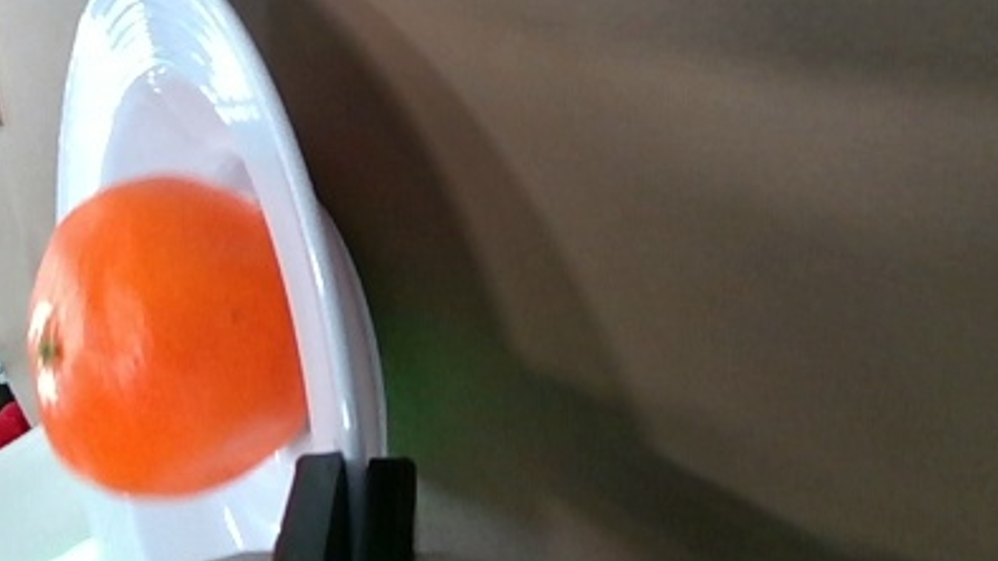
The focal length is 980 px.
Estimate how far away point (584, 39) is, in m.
0.145
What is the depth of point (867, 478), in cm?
12.4
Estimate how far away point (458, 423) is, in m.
0.213
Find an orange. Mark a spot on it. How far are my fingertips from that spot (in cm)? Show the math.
Where the fingertips would meet: pixel (358, 506), depth ~ 16.4 cm
Orange: pixel (160, 324), depth ~ 18.9 cm
Ahead = object depth - fingertip depth = 18.9 - 16.4 = 2.5 cm
Right of the fingertips ~ -4.0 cm
Down from the fingertips ~ -2.6 cm
Straight-line distance = sqrt(ahead**2 + right**2 + down**2) = sqrt(2.5**2 + (-4.0)**2 + (-2.6)**2) = 5.4 cm
